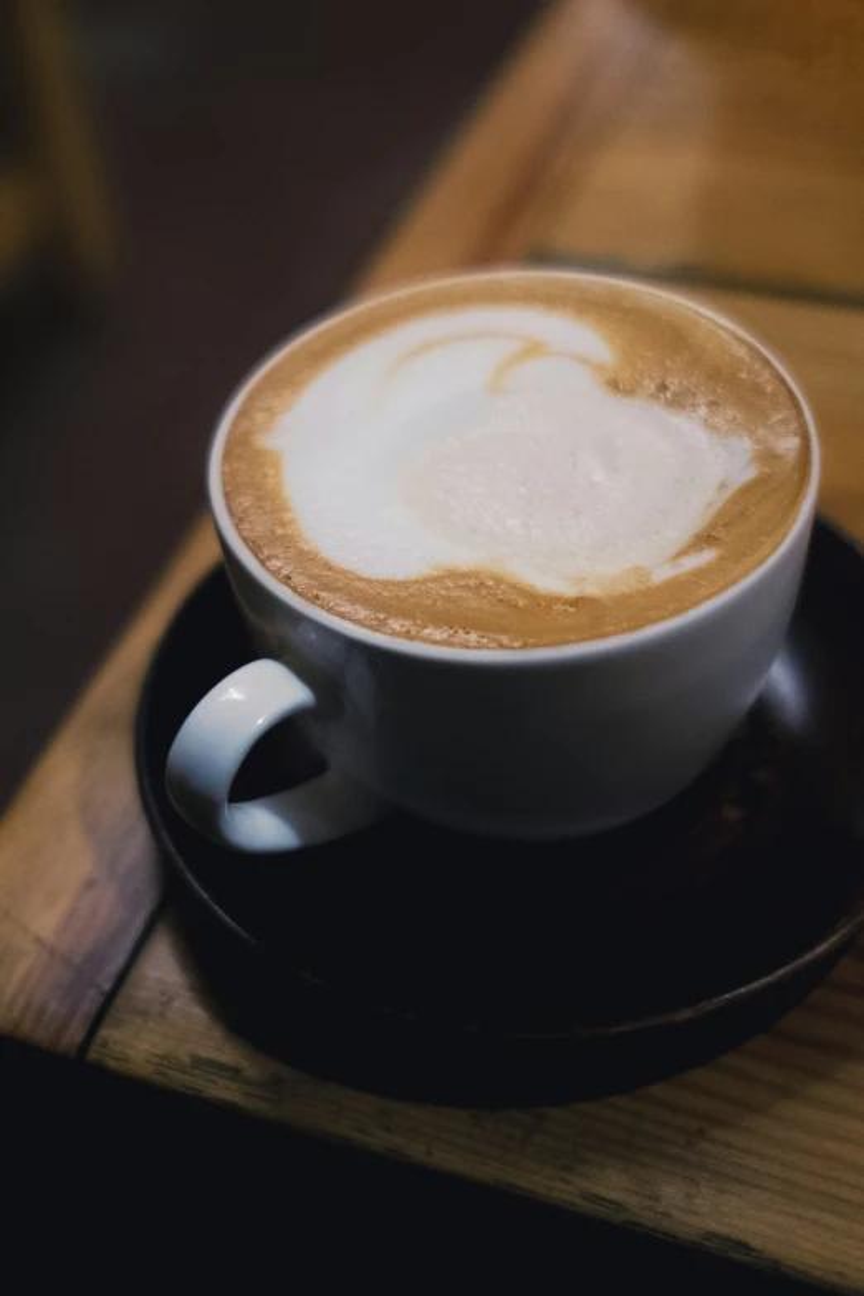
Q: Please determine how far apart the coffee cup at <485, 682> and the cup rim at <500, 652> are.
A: Just about 0.2 inches.
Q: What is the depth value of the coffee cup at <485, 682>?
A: Estimated at 11.1 inches.
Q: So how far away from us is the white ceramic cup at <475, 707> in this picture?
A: Roughly 11.3 inches.
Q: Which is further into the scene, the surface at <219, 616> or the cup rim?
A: The more distant is the surface at <219, 616>.
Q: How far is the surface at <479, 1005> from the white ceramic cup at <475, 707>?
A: The distance is about 2.0 inches.
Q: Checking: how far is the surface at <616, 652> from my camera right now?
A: It's about 11.0 inches away.
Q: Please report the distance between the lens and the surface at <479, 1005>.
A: Approximately 11.7 inches.
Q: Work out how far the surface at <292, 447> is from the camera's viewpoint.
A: Estimated at 12.9 inches.
